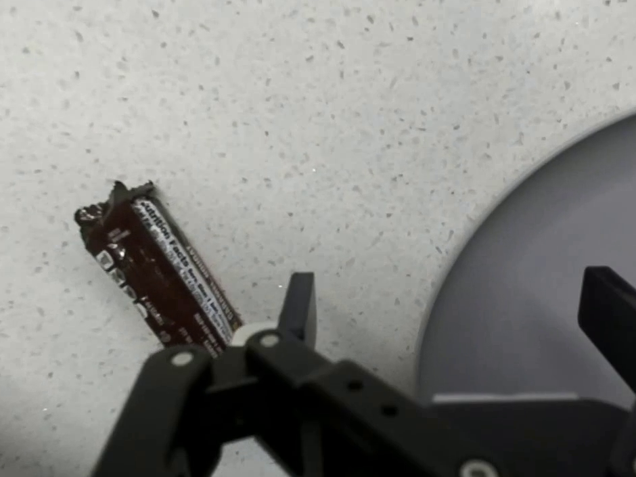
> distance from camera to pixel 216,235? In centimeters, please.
about 23.0 cm
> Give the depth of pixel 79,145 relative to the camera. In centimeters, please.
about 22.3 cm
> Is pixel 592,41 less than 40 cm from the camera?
yes
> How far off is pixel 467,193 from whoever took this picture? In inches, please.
about 8.5 in
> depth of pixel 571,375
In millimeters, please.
about 237 mm
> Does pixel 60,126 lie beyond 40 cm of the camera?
no
